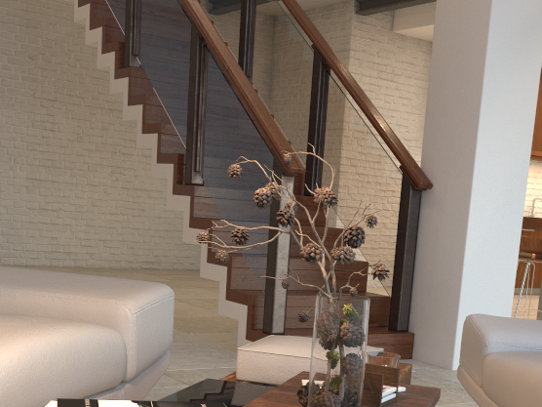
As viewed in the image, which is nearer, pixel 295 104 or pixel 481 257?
pixel 481 257

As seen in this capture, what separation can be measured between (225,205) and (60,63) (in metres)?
5.02

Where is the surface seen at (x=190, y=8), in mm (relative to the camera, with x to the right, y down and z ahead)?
(-464, -1128, 5495)

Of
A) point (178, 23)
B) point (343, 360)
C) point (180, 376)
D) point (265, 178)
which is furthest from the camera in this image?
point (178, 23)

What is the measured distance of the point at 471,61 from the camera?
190 inches

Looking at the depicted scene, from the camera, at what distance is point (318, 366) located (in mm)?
1788

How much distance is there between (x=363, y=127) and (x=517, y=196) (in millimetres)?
1104

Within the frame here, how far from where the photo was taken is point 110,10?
6910 mm

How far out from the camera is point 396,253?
16.7ft

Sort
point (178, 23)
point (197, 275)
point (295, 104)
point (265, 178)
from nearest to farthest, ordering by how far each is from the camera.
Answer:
point (265, 178) → point (178, 23) → point (295, 104) → point (197, 275)

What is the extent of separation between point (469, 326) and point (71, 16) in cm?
755

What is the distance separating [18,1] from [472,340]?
755 cm

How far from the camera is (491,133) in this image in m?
4.79

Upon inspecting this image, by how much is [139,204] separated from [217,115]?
4.96 meters

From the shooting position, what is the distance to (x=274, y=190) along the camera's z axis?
2.00m

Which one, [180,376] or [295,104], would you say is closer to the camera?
[180,376]

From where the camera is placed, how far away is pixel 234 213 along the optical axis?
502cm

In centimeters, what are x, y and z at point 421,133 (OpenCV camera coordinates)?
(176, -81, 1018)

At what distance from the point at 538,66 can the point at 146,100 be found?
255 centimetres

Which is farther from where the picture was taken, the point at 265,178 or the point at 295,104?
the point at 295,104

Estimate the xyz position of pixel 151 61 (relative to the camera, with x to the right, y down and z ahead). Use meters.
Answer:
(-0.77, -0.91, 6.04)

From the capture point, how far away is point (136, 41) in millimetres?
6254

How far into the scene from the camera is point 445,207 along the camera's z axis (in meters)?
4.90
